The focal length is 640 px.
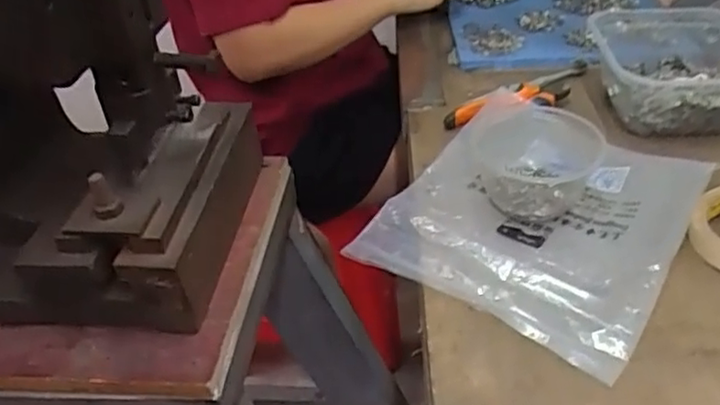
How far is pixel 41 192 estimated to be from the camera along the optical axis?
0.546m

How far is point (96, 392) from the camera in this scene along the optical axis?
512 mm

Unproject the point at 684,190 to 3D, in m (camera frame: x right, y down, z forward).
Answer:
(0.283, -0.011, 0.532)

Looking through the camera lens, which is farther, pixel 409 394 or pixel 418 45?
pixel 409 394

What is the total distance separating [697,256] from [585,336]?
13.2 cm

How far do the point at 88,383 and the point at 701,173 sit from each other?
0.534m

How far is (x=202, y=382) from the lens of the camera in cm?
49.9

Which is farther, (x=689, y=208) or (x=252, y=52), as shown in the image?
(x=252, y=52)

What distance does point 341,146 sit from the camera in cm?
104.8

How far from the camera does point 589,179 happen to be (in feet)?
1.879

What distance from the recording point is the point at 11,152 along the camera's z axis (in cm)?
52.0

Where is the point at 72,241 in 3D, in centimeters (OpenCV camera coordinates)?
(-21.2, 2.9, 49.8)

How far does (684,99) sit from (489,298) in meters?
0.302

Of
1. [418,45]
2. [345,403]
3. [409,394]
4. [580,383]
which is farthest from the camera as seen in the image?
[409,394]

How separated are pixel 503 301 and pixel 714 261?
0.173 meters

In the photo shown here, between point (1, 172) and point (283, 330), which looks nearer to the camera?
point (1, 172)

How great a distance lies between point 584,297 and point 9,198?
1.549 ft

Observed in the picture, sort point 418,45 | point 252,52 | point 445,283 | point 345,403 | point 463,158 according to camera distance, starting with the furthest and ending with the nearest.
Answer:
point 345,403
point 418,45
point 252,52
point 463,158
point 445,283

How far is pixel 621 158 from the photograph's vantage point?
0.584 meters

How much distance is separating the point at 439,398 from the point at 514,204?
199 millimetres

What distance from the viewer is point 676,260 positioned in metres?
0.490

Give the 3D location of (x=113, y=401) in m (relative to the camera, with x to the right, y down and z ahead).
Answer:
(-0.190, 0.155, 0.519)

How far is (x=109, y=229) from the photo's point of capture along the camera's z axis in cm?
49.6
